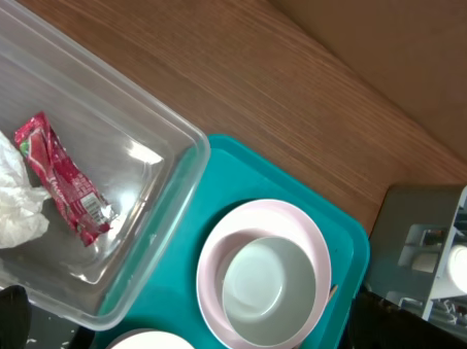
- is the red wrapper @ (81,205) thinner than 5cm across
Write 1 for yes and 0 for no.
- 1
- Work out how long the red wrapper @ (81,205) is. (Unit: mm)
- Approximately 127mm
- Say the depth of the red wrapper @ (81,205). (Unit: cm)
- Approximately 33.7cm
